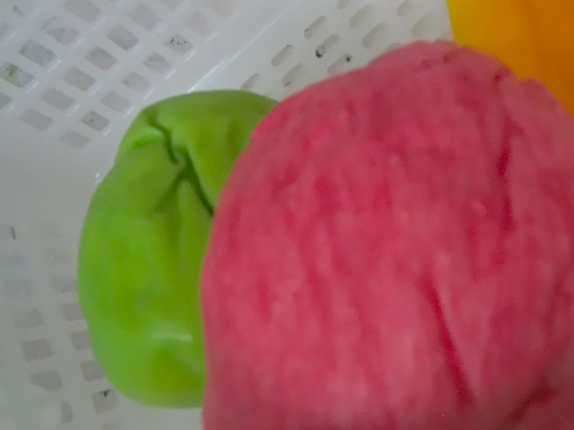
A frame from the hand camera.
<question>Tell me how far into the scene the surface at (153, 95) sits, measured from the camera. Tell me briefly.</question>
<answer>Looks like 215 mm.</answer>
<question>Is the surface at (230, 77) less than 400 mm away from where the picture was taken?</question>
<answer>yes</answer>
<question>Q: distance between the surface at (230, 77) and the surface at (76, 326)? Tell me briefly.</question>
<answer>roughly 95 mm</answer>
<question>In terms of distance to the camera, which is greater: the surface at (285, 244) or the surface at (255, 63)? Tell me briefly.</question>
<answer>The surface at (255, 63) is the farther one.</answer>
